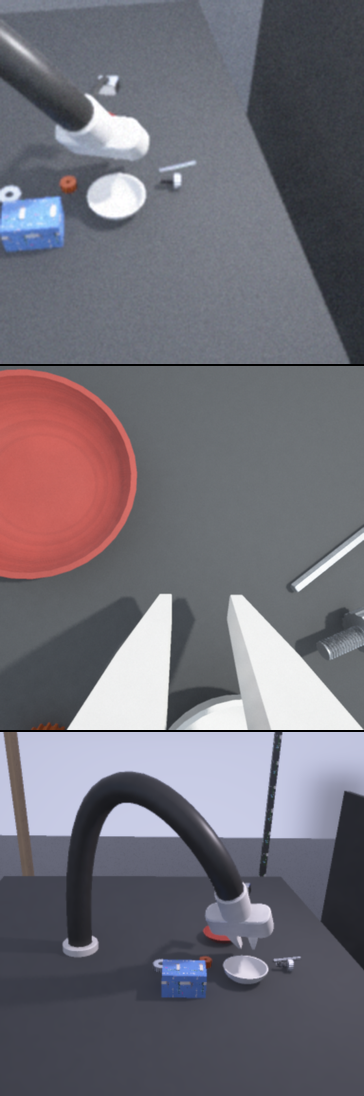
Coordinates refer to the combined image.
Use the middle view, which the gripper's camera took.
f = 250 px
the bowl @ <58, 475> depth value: 149 mm
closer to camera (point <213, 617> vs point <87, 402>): Point <87, 402>
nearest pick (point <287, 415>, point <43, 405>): Point <43, 405>
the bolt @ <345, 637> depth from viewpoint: 157 mm
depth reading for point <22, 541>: 142 mm
